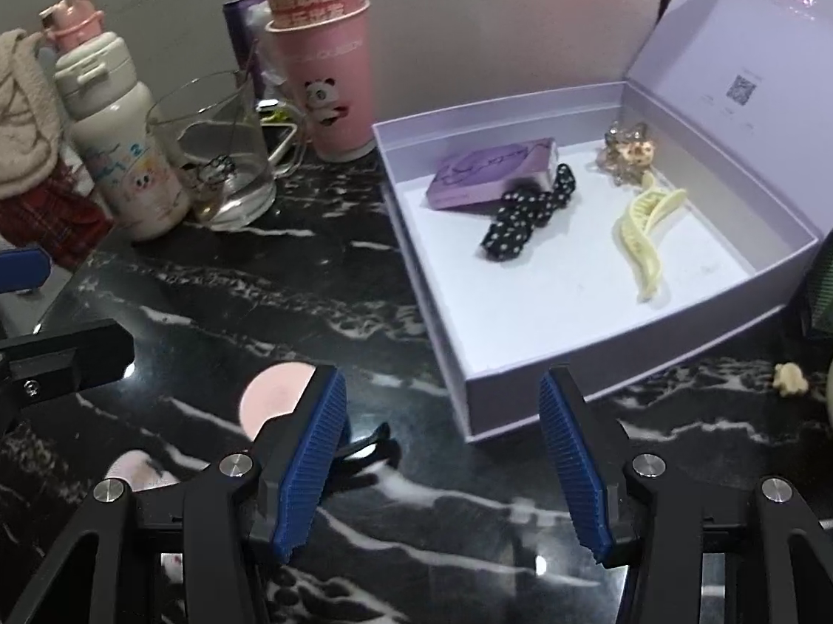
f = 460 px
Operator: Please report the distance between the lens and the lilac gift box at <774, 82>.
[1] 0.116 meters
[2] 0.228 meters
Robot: 2
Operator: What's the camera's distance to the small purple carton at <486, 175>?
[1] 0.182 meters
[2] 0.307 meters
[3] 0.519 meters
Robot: 2
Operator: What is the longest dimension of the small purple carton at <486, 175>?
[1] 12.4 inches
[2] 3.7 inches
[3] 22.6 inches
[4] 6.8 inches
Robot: 2
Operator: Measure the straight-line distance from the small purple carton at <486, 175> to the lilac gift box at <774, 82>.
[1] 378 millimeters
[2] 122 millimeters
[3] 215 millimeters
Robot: 3
